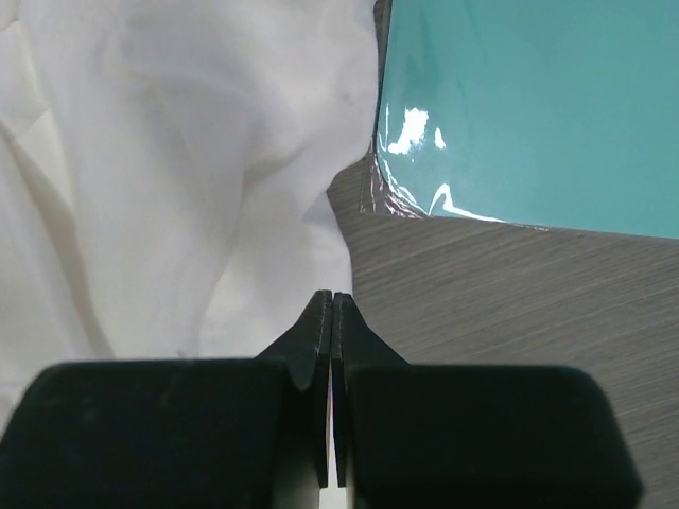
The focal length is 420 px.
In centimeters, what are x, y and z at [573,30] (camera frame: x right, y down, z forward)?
(10.2, -9.9, 18.1)

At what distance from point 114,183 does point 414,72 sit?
140 mm

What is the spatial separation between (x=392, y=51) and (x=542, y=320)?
15.4 cm

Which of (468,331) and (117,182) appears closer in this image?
(117,182)

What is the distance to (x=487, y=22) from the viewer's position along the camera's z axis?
0.589 ft

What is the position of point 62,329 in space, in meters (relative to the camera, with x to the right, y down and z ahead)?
(-0.130, 0.035, 0.192)

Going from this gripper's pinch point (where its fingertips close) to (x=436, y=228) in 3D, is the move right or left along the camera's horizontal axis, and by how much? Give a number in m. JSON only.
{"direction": "right", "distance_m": 0.049}

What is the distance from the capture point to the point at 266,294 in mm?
202

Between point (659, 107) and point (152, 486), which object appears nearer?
point (152, 486)

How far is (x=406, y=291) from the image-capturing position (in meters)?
0.211

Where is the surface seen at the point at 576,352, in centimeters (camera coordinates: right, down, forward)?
(12.8, 5.4, 22.4)

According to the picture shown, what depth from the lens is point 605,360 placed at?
0.226m

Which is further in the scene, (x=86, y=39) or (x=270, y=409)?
(x=86, y=39)

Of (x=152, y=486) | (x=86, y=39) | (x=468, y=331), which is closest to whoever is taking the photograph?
(x=152, y=486)

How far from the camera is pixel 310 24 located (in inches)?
6.95

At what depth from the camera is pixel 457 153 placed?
0.194 m

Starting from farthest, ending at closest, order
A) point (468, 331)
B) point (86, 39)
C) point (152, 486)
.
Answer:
point (468, 331) > point (86, 39) > point (152, 486)

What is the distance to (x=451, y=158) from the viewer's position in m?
0.194

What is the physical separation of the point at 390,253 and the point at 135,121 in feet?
0.424

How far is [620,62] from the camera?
18.5cm

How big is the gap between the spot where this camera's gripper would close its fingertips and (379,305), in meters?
0.068

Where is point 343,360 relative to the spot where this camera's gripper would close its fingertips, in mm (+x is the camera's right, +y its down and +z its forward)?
(3, 4, -64)

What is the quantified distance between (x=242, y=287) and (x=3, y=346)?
0.115 m

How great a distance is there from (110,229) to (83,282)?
3.2 centimetres

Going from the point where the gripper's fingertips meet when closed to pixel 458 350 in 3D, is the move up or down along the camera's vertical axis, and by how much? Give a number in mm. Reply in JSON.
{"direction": "down", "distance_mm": 33}

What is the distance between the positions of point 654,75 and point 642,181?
0.157ft

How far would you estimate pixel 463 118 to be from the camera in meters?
0.190
